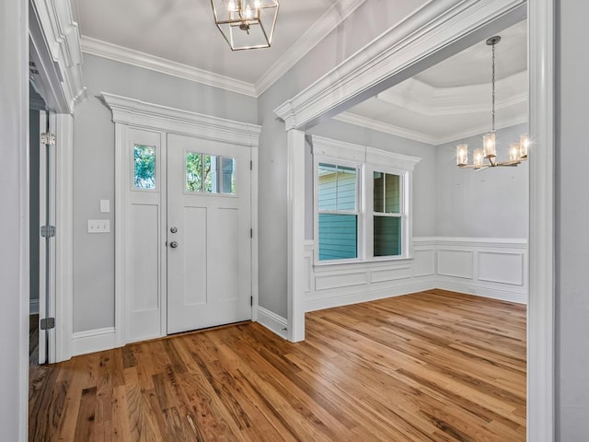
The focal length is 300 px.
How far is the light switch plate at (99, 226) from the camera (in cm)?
267.1
